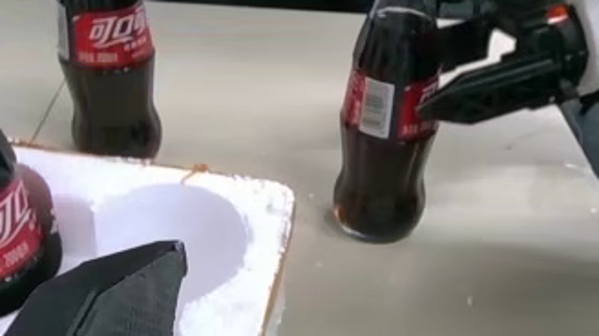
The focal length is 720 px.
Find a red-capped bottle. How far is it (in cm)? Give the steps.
Pixel: (378, 194)
Edges: (350, 79), (435, 87)
Apparent span = sqrt((435 - 350)^2 + (87 - 79)^2) = 85 px
Actual span: about 4.6 cm
Distance = focal length * actual span / apparent span = 720 * 4.6 / 85 = 39.0 cm
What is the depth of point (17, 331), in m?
0.071
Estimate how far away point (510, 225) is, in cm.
46.7
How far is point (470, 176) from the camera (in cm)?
50.9
